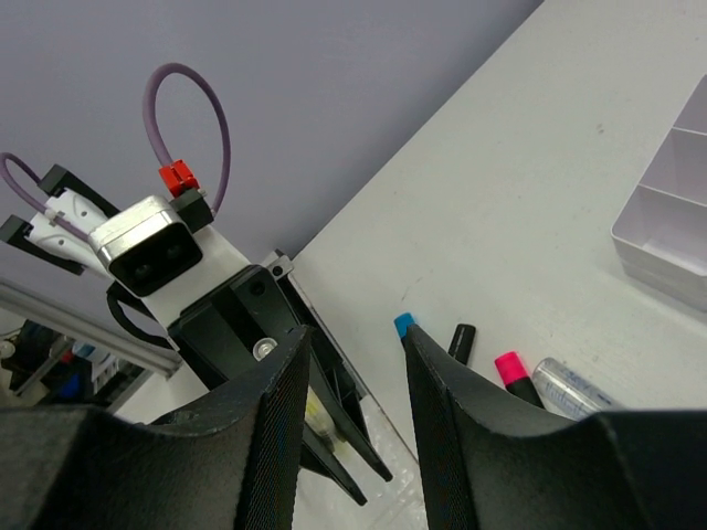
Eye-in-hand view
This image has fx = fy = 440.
> With the point at (392, 348) as zero, what's the depth of the point at (366, 224), in cm? Just the number.
16.9
> Which of the point at (218, 159) or the point at (302, 244) is the shorter distance from the camera?
point at (218, 159)
> How far is the point at (169, 264) from me, looking through this camera, in cm? Just the number.
22.2
